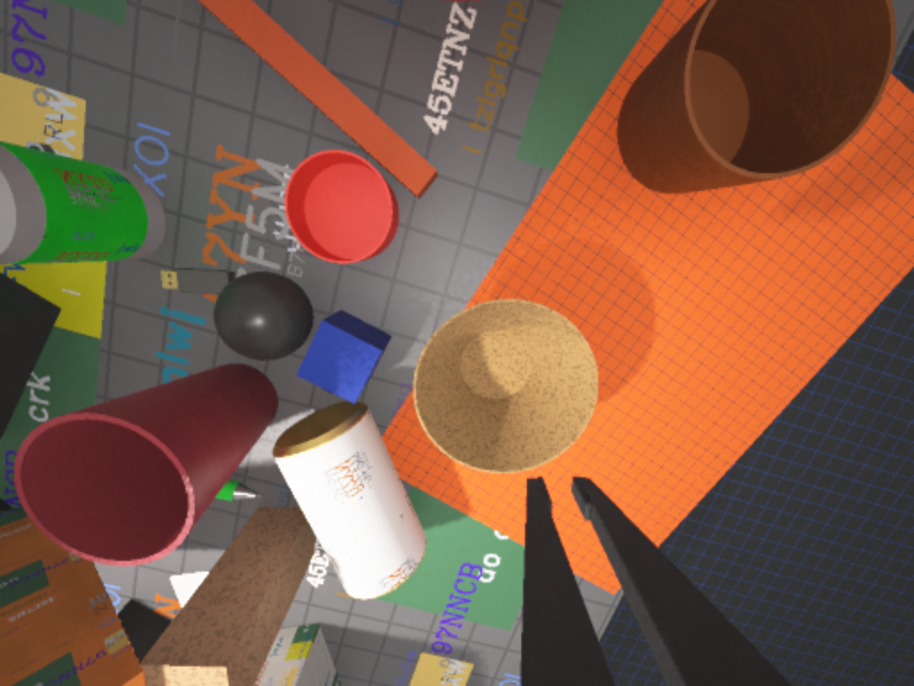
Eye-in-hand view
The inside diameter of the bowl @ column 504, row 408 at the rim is 10.9cm.
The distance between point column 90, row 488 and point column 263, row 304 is 13.2cm.
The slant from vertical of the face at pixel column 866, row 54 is 1°.
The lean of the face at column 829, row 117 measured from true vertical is 2°.
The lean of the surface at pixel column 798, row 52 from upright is 3°.
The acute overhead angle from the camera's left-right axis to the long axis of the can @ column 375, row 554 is 70°.
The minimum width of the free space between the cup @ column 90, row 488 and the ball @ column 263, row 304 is 2.0cm.
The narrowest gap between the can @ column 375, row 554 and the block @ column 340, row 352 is 0.7cm.
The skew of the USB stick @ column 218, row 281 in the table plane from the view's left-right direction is 3°.
